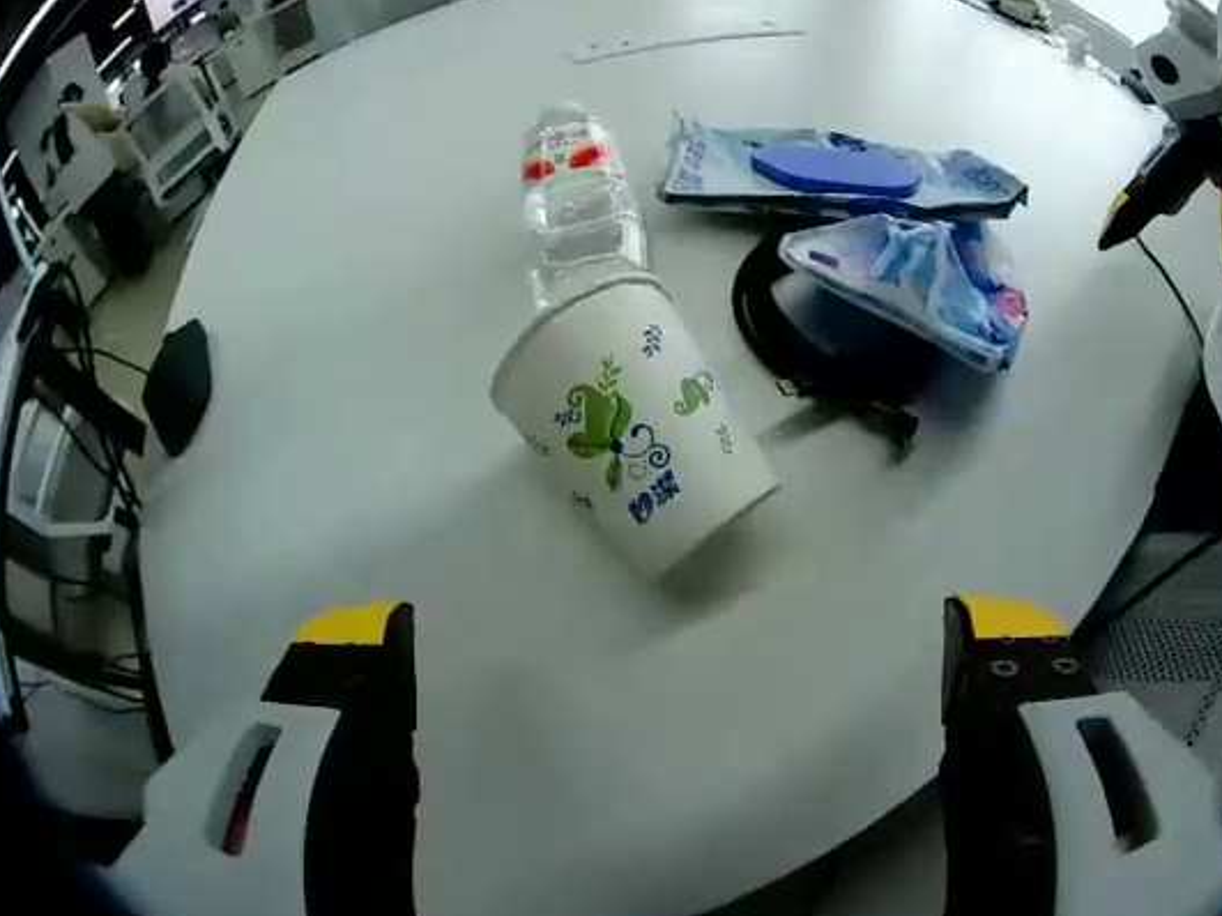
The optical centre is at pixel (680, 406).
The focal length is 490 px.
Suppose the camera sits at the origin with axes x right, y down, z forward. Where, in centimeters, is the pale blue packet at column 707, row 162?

(1.7, -13.8, 26.8)

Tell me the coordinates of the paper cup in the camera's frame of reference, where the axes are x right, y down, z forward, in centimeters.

(-2.0, -0.2, 13.4)

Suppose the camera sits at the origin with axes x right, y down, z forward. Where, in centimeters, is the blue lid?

(7.9, -12.9, 25.2)

